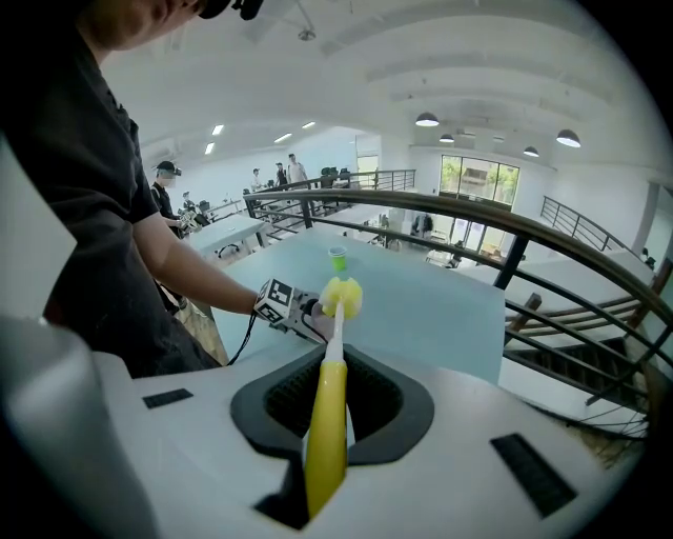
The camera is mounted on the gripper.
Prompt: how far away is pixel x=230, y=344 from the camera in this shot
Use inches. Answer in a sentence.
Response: Seen from the camera, pixel x=230, y=344 lies at a depth of 16.4 in.

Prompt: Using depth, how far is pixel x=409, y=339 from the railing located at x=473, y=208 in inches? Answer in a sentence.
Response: The estimated distance from the railing located at x=473, y=208 to pixel x=409, y=339 is 23.5 in.

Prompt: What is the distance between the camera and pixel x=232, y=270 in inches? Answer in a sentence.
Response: The depth of pixel x=232, y=270 is 31.0 in.

